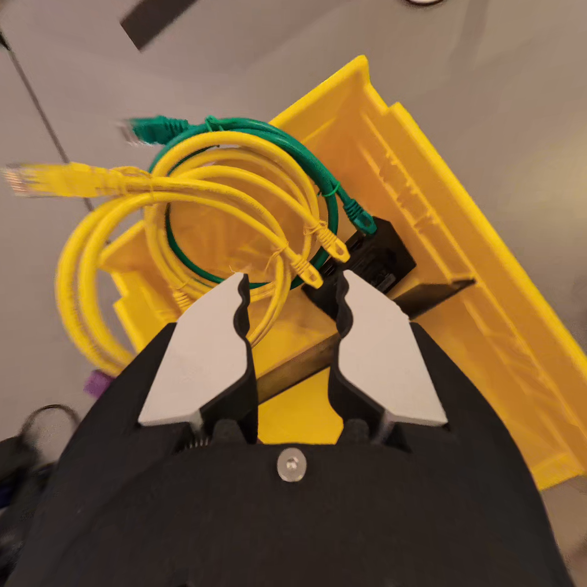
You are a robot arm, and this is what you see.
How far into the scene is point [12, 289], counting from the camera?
approx. 320 mm
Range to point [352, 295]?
approx. 105 mm
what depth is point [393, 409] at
approx. 63 mm
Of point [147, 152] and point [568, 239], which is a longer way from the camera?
point [147, 152]
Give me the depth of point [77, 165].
approx. 108 mm
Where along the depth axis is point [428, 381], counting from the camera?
approx. 70 mm
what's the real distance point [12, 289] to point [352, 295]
approx. 445 mm
